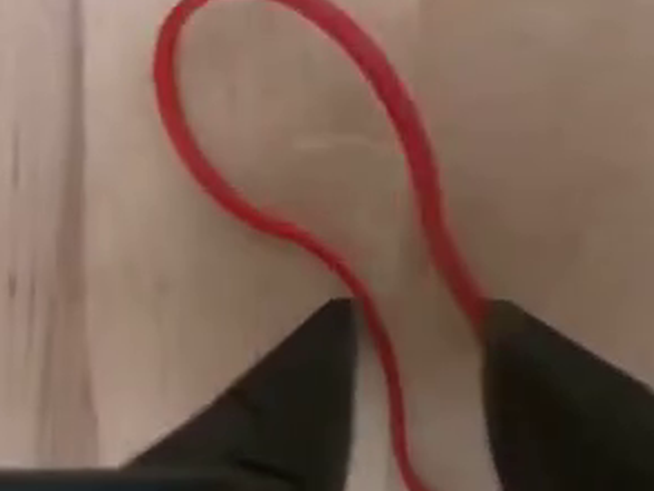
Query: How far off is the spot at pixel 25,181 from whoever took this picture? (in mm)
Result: 86 mm
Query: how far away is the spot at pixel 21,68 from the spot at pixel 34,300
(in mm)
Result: 28 mm
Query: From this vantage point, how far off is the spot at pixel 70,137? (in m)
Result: 0.085 m
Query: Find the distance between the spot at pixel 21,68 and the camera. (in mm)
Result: 84 mm
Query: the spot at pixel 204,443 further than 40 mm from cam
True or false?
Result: True
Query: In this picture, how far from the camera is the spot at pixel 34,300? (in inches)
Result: 3.5 in
